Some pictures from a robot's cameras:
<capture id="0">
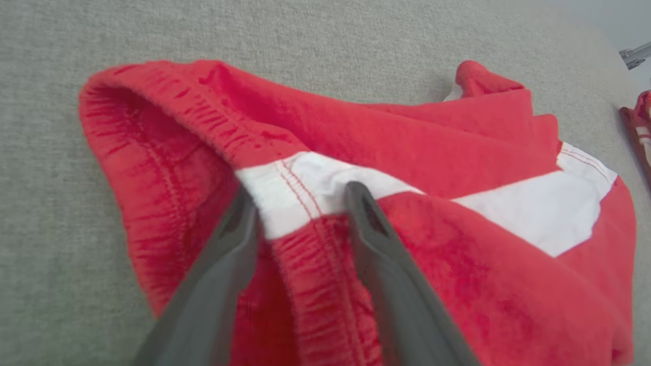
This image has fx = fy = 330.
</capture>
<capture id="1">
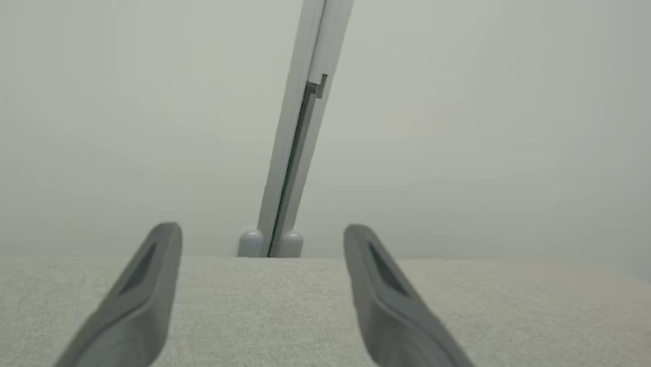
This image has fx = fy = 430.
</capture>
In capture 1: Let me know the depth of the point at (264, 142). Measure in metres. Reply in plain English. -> Looks like 0.648 m.
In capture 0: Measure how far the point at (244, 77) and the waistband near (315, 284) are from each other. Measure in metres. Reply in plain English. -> That's roughly 0.081 m.
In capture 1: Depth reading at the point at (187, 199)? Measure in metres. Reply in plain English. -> About 0.639 m.
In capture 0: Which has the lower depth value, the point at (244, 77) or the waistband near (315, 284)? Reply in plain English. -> Closer: the waistband near (315, 284)
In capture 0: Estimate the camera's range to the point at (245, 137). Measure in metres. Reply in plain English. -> 0.104 m or so.
